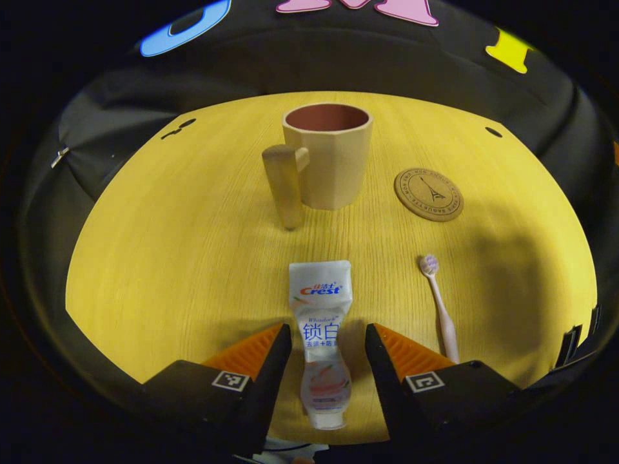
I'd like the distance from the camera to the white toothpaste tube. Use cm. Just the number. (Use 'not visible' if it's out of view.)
13.6
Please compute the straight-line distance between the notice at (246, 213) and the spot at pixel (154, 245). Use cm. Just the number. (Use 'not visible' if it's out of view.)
not visible
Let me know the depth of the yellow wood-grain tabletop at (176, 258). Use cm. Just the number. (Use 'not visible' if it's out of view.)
20.7
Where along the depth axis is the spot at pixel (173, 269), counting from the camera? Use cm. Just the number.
19.9
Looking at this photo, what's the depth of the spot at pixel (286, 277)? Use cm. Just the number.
18.5
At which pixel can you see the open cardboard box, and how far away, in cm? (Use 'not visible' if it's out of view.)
not visible
